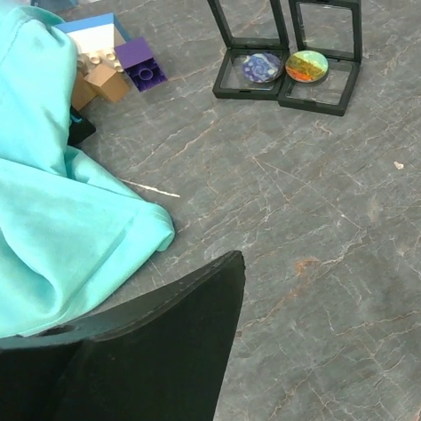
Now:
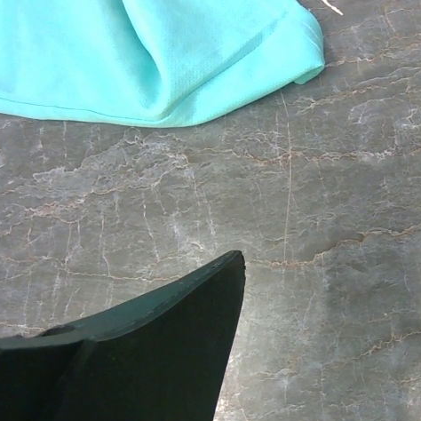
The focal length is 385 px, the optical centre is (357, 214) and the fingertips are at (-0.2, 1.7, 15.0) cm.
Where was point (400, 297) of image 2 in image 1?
[281, 361]
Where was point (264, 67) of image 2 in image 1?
[132, 250]
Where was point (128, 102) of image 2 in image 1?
[30, 316]
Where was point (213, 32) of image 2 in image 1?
[87, 242]
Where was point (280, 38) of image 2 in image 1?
[138, 227]
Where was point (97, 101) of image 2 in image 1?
[5, 327]
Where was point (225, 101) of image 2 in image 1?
[108, 284]
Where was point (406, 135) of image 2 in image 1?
[247, 252]
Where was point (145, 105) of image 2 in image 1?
[44, 311]
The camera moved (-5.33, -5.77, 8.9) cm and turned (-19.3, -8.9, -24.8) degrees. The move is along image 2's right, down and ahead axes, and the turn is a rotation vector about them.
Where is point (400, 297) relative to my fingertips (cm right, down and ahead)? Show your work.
In image 1: (281, 361)
Lens distortion: small
With the camera's turn undone = (281, 361) rotated by (19.3, 8.9, 24.8) degrees = (319, 198)
Disparity in y = 198 - 297 = -99 px
Pixels from centre = 198 - 214 = -16 px
Depth = (focal length * move down - pixels from centre * move ahead) / disparity = (385 * (-5.77) - (-16) * 8.9) / (-99) = (-2221.45 - (-142.4)) / (-99) = -2079.05 / (-99) = 21.0 cm
Right of the camera = (x - centre x) * depth / focal length = (400 - 357) * 21.0 / 385 = 2.3 cm
Down from the camera = (y - centre y) * depth / focal length = (297 - 214) * 21.0 / 385 = 4.5 cm
From the fingertips = (right, down, depth) - fingertips = (2.3, 4.5, 21.0) - (-0.2, 1.7, 15.0) = (2.5, 2.8, 6.0) cm
Would closing now pinch that exact spot? no
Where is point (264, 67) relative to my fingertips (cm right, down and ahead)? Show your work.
In image 1: (132, 250)
Lens distortion: small, but the shift is too small to rely on once the turn is undone
Estimated depth ≈ 21.9 cm
Right of the camera = (x - centre x) * depth / focal length = (264 - 357) * 21.9 / 385 = -5.3 cm
Down from the camera = (y - centre y) * depth / focal length = (67 - 214) * 21.9 / 385 = -8.4 cm
From the fingertips = (right, down, depth) - fingertips = (-5.3, -8.4, 21.9) - (-0.2, 1.7, 15.0) = (-5.1, -10.1, 6.9) cm
Would closing now pinch that exact spot? no
